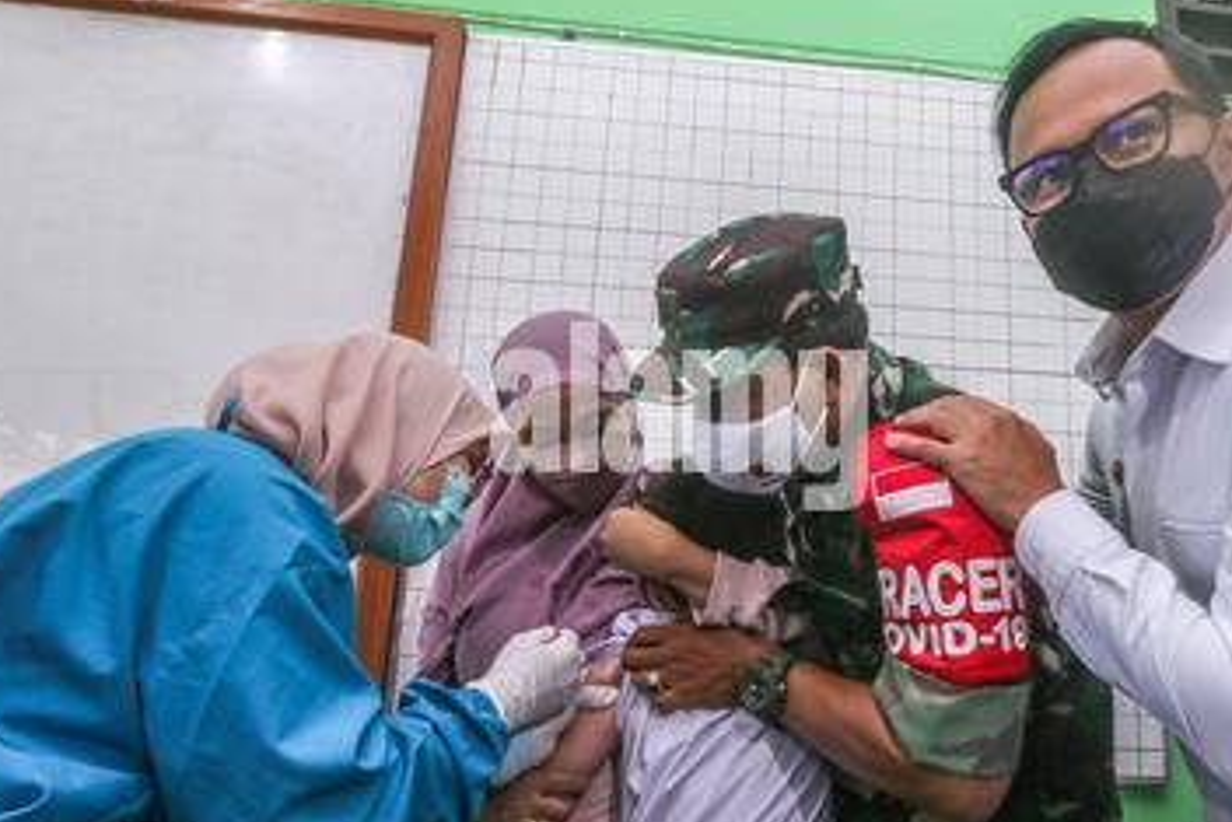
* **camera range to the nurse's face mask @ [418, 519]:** 89.6 centimetres
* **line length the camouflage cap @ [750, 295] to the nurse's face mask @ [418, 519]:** 34.3 centimetres
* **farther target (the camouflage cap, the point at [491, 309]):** The point at [491, 309]
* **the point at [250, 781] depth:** 66.1 centimetres
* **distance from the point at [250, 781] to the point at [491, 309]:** 71.8 centimetres
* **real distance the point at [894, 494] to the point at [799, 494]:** 11.6 centimetres
